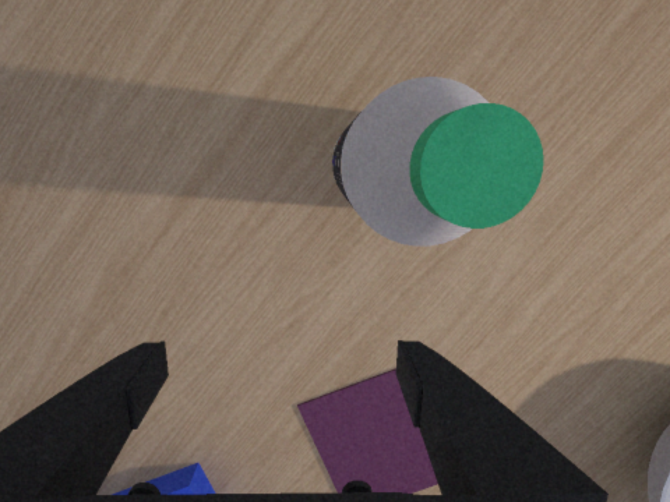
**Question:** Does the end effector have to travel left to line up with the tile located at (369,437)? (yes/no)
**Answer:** No

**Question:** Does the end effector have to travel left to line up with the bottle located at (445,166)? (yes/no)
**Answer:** No

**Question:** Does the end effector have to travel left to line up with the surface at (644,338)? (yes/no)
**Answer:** No

